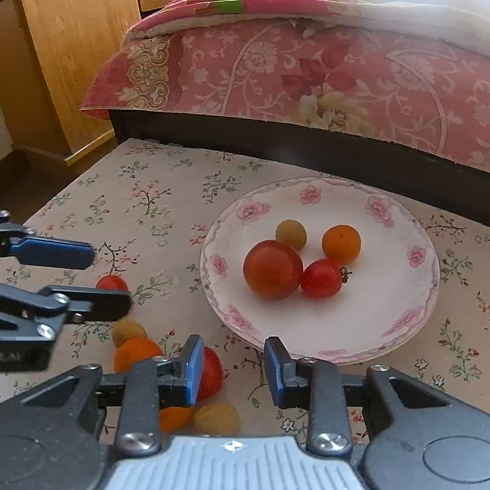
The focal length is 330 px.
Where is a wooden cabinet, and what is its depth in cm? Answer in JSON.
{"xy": [71, 49], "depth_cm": 62.5}
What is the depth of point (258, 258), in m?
0.232
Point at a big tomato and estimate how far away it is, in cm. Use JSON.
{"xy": [273, 269], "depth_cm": 22.6}
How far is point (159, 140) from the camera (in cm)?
45.9
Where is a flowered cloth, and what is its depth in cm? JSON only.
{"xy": [142, 191], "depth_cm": 37.8}
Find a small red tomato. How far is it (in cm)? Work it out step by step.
Pixel: (323, 278)
Endpoints: (301, 289), (339, 270)
Apparent size = √((339 − 301)² + (289 − 270)²) = 42 px
Physical size ≈ 3.1 cm
Distance = focal length × physical size / apparent size = 330 × 3.1 / 42 = 24.4 cm
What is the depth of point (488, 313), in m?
0.210
